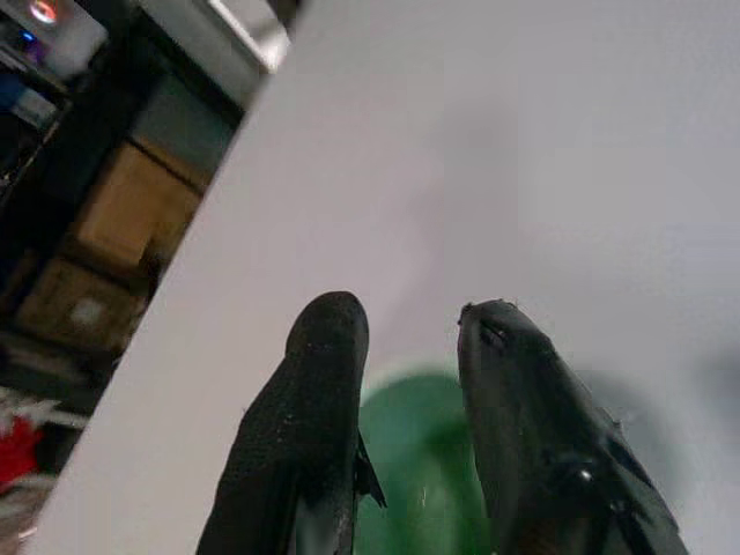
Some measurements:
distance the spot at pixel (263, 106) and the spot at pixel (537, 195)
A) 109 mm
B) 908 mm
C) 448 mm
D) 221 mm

C

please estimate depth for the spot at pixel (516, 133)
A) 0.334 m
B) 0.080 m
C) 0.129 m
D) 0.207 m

A

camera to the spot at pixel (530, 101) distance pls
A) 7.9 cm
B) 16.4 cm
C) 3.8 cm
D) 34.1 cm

D

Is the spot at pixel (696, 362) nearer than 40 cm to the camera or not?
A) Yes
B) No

A

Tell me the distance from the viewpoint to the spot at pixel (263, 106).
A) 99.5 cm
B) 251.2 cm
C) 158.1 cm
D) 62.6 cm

D

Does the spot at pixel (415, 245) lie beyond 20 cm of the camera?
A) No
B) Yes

B

